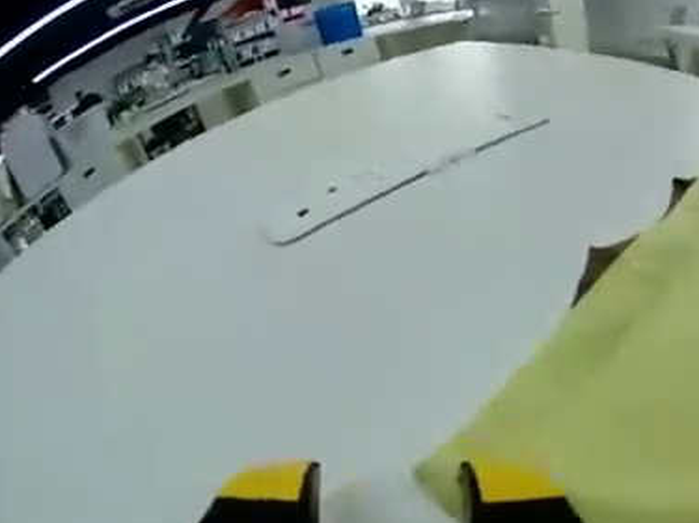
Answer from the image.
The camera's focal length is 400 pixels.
Of the brown template near [604, 259] and the spot at pixel [271, 200], the shallower in depth is the brown template near [604, 259].
Relative to the camera, the white table near [148, 326] sits at a depth of twenty-five centimetres.
The camera depth at the spot at pixel [534, 335] is fifteen centimetres.
